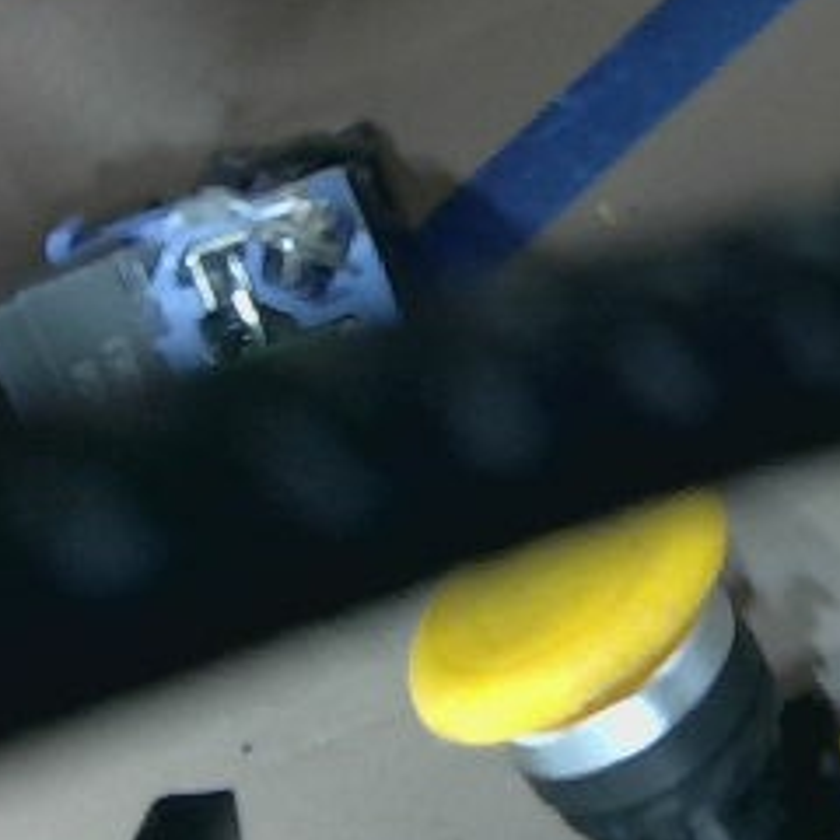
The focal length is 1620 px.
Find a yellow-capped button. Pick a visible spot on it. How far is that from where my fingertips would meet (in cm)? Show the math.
Where the fingertips would meet: at (723, 823), depth ~ 16.0 cm
Yellow-capped button: at (544, 635), depth ~ 16.5 cm
Ahead = object depth - fingertip depth = 16.5 - 16.0 = 0.5 cm
Right of the fingertips ~ -1.8 cm
Down from the fingertips ~ -1.7 cm
Total distance = sqrt(ahead**2 + right**2 + down**2) = sqrt(0.5**2 + (-1.8)**2 + (-1.7)**2) = 2.5 cm
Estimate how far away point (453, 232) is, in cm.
18.3
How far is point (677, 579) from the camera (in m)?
0.166
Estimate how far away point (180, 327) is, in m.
0.155
